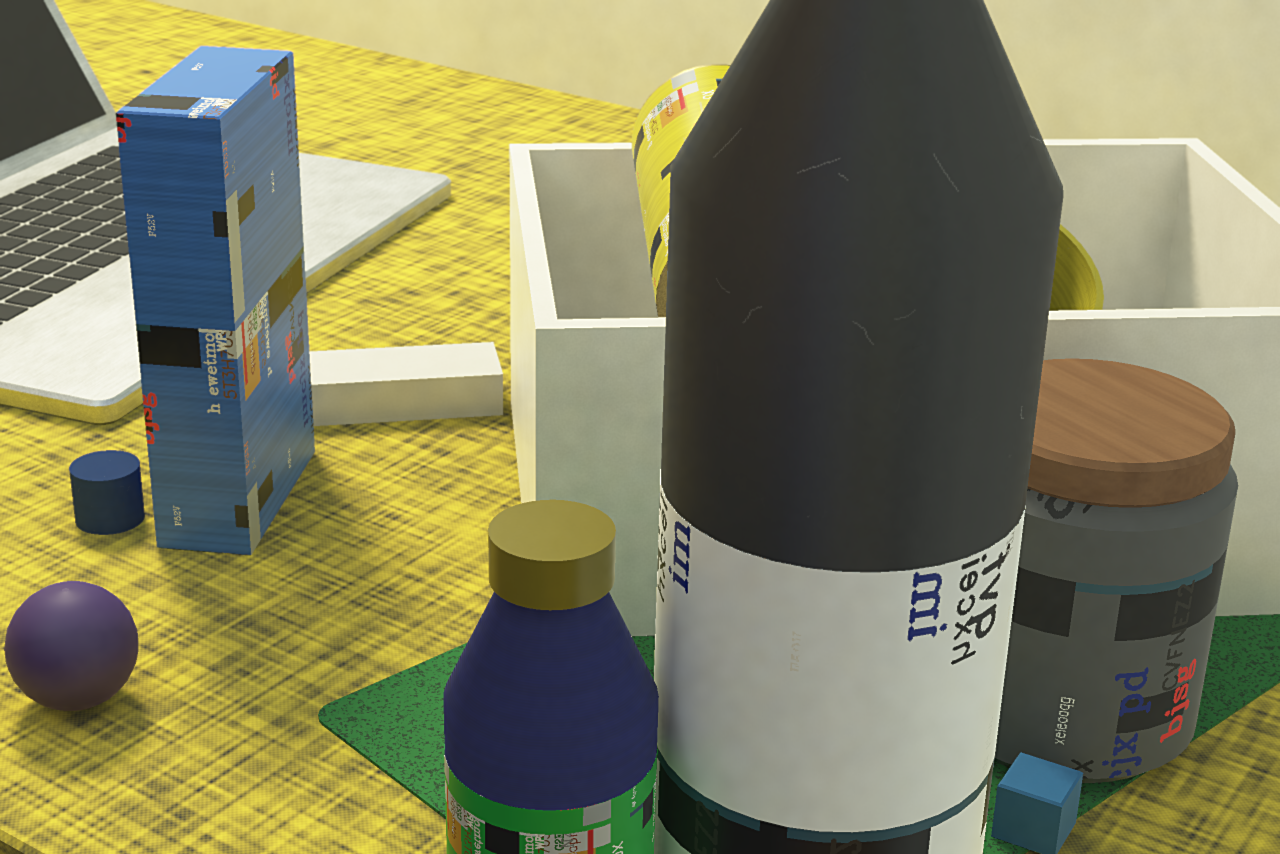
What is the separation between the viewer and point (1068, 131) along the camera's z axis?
1128 millimetres

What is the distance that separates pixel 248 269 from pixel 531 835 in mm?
318

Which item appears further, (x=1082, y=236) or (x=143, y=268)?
(x=1082, y=236)

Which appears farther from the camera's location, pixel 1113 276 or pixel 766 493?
pixel 1113 276

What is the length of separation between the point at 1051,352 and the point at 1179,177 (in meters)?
0.22

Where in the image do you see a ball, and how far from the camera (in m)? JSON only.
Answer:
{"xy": [71, 646], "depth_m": 0.628}

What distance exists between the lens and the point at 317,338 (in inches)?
36.97

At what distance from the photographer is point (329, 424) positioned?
0.85 m

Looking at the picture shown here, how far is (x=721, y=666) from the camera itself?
458 mm

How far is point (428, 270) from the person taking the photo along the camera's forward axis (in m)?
1.02

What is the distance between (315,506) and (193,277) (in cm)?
12.5

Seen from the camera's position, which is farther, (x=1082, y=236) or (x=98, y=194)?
(x=98, y=194)

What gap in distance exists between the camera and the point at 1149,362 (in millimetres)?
674

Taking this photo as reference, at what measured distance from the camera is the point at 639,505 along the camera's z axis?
678mm

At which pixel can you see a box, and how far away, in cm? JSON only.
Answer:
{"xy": [219, 293], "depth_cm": 70.2}

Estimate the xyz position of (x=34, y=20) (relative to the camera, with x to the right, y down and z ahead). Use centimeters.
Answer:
(-35.9, -24.1, 116.0)

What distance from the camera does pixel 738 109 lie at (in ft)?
1.37

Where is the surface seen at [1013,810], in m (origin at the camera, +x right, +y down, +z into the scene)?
(0.113, 0.116, 0.592)

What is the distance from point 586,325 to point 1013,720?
0.19 metres
